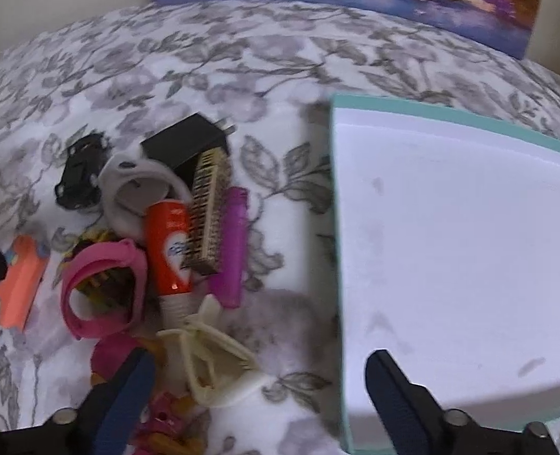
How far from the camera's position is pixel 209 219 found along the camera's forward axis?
0.563 ft

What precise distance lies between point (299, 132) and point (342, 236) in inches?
3.74

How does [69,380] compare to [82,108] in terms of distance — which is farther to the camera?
[82,108]

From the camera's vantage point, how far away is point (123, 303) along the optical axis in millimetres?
169

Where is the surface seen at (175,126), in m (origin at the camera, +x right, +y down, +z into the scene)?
(-0.073, -0.074, 0.213)

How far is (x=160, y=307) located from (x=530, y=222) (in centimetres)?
27.8

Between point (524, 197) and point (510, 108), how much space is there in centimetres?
13.5

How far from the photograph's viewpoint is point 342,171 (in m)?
0.219

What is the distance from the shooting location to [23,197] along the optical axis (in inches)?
8.76

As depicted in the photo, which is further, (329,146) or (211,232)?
(329,146)

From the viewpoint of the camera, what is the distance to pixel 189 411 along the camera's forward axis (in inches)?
5.77

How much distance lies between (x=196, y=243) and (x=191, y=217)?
0.71 inches

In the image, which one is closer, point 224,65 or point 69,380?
point 69,380

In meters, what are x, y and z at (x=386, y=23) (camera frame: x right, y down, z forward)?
(0.146, -0.277, 0.349)

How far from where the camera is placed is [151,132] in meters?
0.248

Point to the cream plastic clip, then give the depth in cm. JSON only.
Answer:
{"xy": [213, 366], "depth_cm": 12.3}

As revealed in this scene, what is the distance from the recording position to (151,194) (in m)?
0.177

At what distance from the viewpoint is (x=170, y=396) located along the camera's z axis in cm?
13.7
